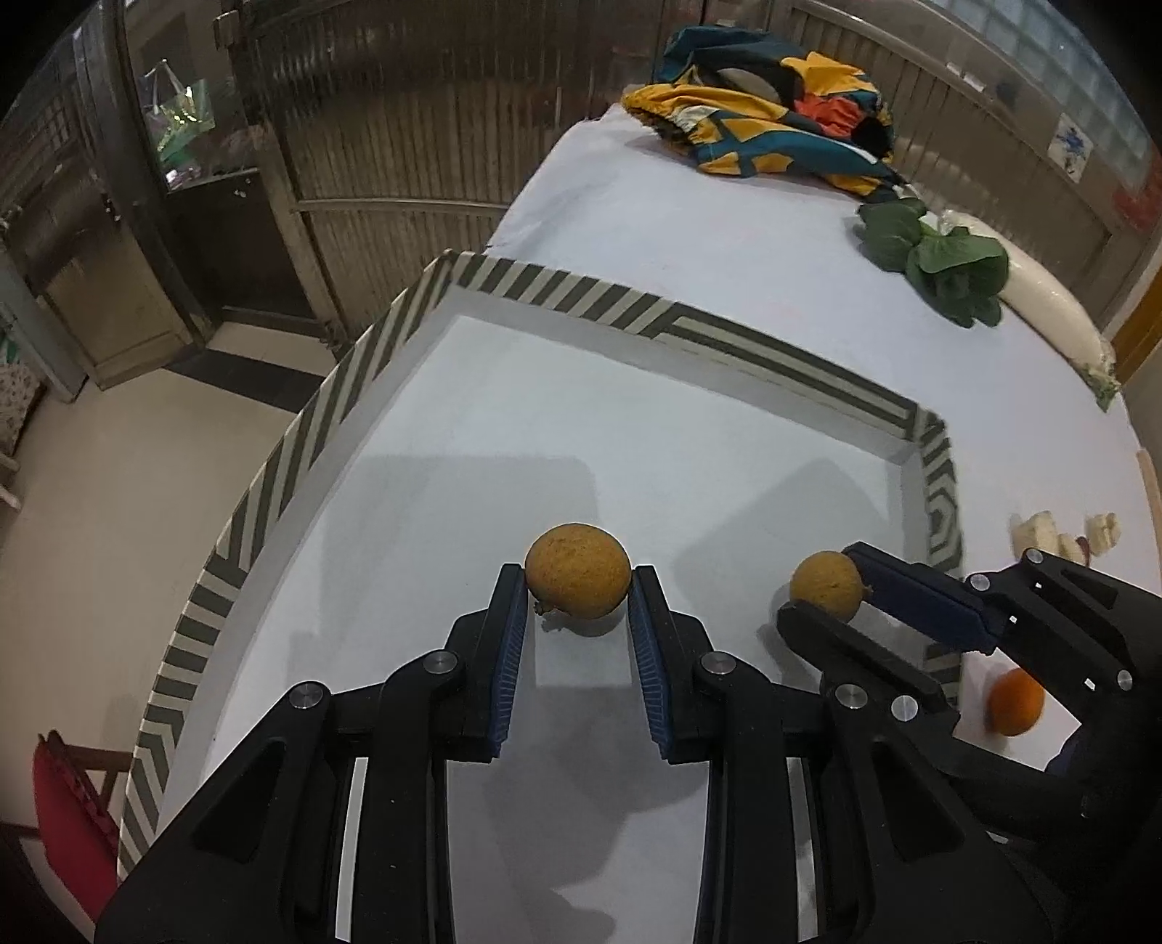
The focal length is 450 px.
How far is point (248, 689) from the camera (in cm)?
10.9
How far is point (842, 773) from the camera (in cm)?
4.9
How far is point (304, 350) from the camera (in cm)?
122.3
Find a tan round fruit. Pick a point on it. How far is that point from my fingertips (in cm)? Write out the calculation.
Where the fingertips would meet: pixel (574, 591), depth ≈ 13.1 cm
Tan round fruit: pixel (574, 568), depth ≈ 11.0 cm
Forward = object depth − fingertip depth = 11.0 − 13.1 = -2.1 cm
Right of the fingertips ≈ 0.0 cm
Down from the fingertips ≈ -1.1 cm
Distance = √(forward² + right² + down²) = √((-2.1)² + 0.0² + (-1.1)²) = 2.4 cm
